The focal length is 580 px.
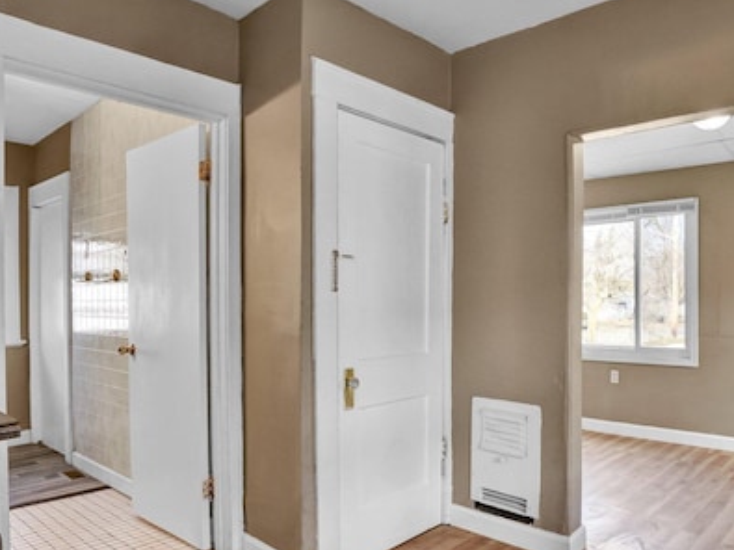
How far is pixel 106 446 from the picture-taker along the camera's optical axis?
4.02m

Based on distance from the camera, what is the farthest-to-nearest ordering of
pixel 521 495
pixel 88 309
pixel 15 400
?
pixel 15 400, pixel 88 309, pixel 521 495

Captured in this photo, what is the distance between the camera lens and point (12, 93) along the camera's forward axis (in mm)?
3978

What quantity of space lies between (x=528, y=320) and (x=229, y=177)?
61.3 inches

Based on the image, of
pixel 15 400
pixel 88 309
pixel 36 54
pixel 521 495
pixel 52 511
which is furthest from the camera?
pixel 15 400

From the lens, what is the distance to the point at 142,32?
2.59 meters

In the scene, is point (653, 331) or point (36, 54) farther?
point (653, 331)

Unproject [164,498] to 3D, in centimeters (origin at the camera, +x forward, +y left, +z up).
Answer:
(310, 101, -115)

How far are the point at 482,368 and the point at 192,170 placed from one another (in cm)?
171

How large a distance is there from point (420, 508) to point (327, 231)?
151cm

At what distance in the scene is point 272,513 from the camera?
260cm

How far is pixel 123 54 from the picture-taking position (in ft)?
8.27

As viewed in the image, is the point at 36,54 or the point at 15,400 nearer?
the point at 36,54

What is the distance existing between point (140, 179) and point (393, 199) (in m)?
1.42

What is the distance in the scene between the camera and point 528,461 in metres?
2.73

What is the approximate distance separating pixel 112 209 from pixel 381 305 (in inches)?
81.9

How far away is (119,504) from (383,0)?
3.12 meters

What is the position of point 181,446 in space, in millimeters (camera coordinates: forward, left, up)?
(2969, 884, -846)

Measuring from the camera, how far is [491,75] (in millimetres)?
2996

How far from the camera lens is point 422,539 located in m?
2.87

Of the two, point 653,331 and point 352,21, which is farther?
point 653,331

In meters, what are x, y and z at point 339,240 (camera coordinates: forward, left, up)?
(2.62, 0.11, 0.15)

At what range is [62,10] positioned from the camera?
240 centimetres
